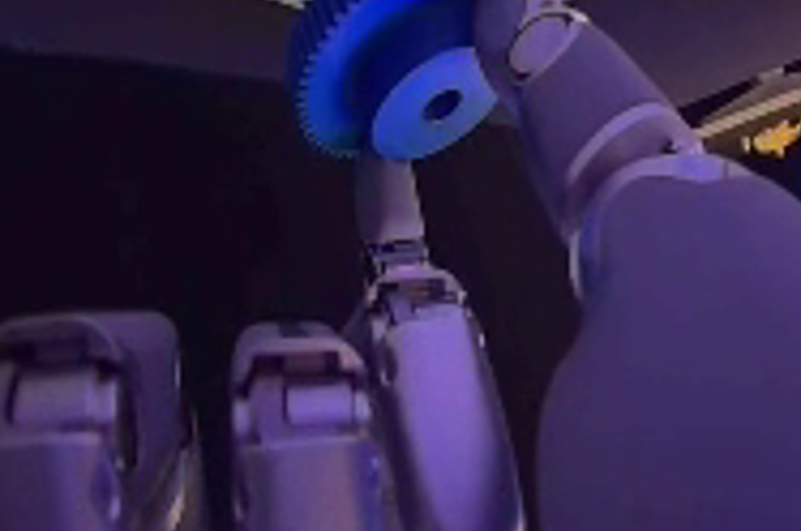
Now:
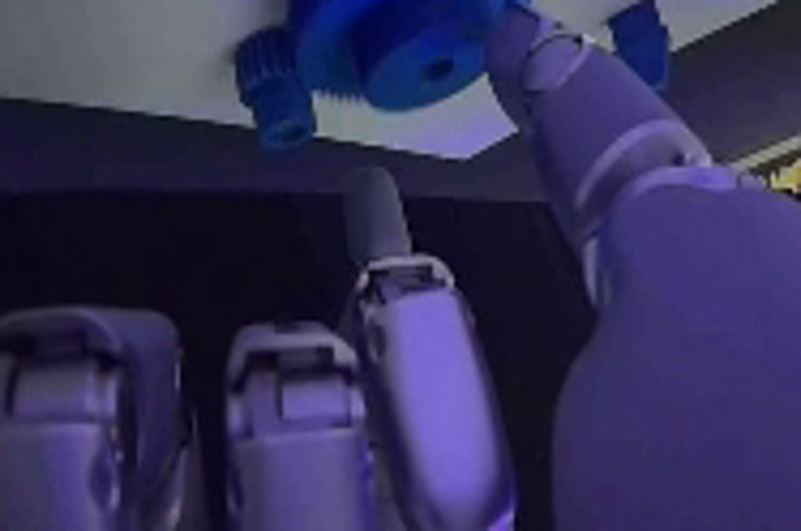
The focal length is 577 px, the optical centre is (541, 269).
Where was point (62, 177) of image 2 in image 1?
[89, 40]
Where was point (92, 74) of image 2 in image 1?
out of view
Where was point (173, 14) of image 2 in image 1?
out of view
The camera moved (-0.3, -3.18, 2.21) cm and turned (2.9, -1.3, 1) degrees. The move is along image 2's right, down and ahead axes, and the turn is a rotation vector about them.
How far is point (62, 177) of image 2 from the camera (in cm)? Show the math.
Same point in image 1: (89, 40)
Lens distortion: too large to triangulate
Depth ≈ 15.6 cm
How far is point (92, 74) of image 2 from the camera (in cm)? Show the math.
Same point in image 1: out of view, so can't triangulate
Depth ≈ 11.1 cm
